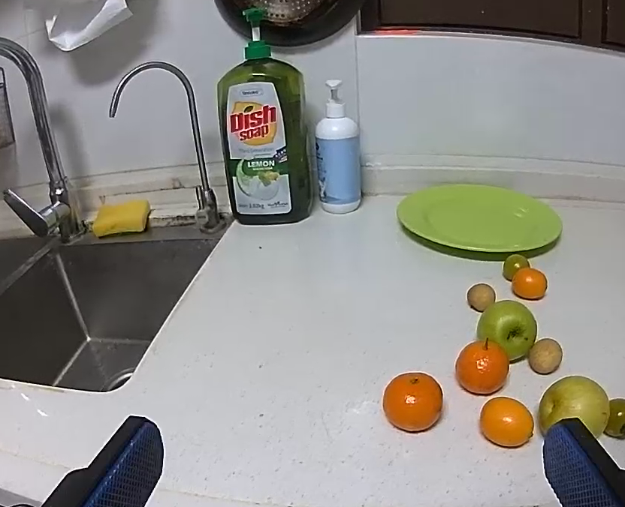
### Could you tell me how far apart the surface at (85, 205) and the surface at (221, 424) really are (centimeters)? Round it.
The surface at (85, 205) and the surface at (221, 424) sit about 64 centimeters from each other.

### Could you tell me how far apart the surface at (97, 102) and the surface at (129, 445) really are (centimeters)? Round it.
The surface at (97, 102) and the surface at (129, 445) sit about 78 centimeters from each other.

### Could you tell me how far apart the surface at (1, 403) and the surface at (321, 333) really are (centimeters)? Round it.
The surface at (1, 403) and the surface at (321, 333) sit about 32 centimeters from each other.

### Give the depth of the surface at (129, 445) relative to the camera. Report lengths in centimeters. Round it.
The depth of the surface at (129, 445) is 9 centimeters.

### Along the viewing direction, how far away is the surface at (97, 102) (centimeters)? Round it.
The depth of the surface at (97, 102) is 72 centimeters.

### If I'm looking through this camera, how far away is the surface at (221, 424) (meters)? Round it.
The camera sees the surface at (221, 424) at a depth of 0.32 meters.

